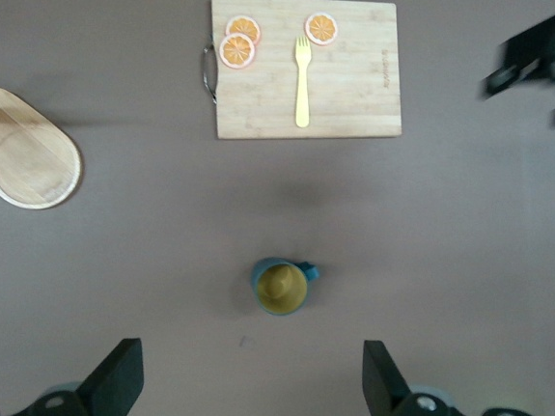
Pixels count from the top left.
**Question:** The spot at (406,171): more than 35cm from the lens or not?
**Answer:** Yes

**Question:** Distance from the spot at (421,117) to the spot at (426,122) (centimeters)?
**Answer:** ~1.3cm

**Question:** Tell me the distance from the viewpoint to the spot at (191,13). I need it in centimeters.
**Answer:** ~64.0cm

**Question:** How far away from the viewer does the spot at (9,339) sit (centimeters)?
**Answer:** ~58.7cm

